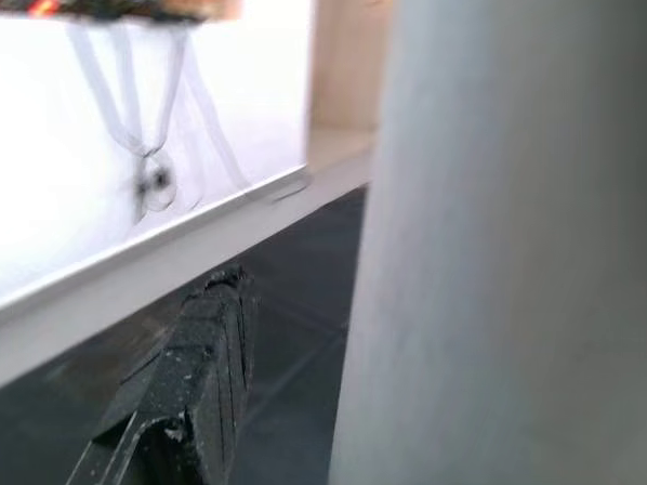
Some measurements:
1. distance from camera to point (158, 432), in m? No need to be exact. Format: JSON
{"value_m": 0.06}
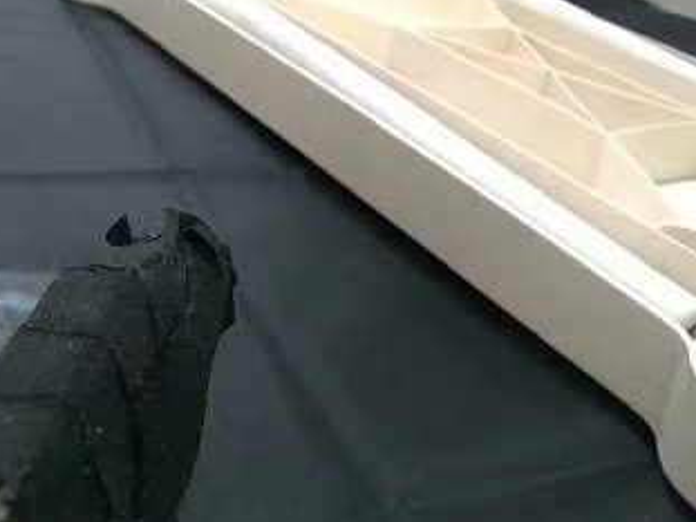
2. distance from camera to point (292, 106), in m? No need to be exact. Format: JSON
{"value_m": 0.41}
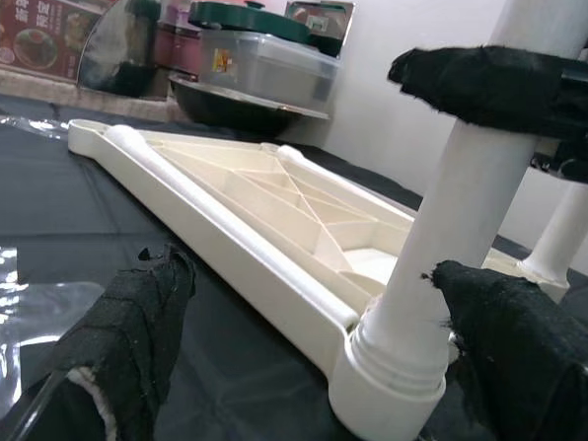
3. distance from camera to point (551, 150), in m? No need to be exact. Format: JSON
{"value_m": 0.16}
